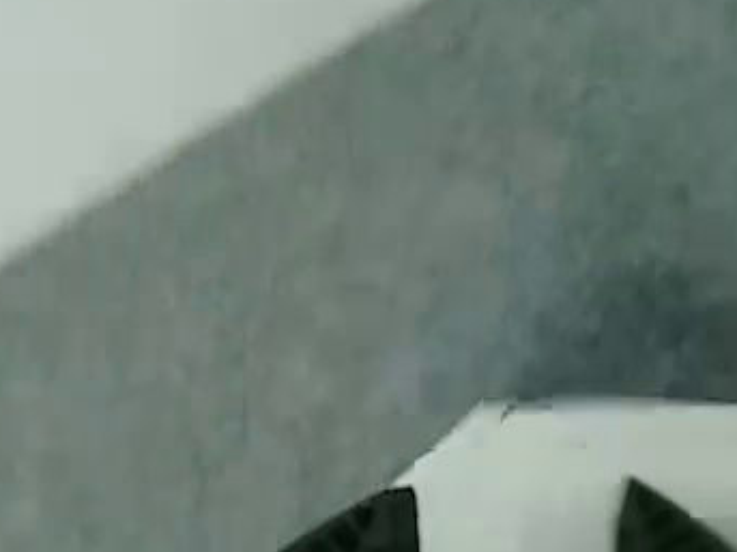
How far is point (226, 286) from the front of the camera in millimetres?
415

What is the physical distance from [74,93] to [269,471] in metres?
0.172

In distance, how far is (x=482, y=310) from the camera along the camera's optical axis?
1.221ft

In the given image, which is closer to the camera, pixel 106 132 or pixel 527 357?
pixel 527 357

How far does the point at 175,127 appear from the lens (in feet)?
1.464

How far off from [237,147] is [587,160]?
15.9cm

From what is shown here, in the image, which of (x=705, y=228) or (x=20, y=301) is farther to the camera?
(x=20, y=301)

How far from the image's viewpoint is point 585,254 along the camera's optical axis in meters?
0.371

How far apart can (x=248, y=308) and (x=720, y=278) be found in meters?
0.188

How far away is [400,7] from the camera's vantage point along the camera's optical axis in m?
0.459

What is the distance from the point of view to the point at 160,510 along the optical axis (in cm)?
37.0

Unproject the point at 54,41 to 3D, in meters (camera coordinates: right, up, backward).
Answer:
(-0.118, 0.088, -0.394)

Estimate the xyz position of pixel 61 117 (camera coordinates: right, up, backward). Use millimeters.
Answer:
(-123, 63, -417)

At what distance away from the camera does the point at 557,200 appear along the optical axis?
15.23 inches

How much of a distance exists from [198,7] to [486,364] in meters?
0.187

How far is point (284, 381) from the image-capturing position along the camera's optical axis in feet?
1.256

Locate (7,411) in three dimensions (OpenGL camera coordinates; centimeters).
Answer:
(-14.7, -5.6, -41.6)

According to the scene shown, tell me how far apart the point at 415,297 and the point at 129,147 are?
148 mm

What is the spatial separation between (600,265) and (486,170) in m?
0.068

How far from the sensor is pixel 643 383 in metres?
0.337

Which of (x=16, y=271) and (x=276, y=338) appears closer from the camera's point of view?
(x=276, y=338)
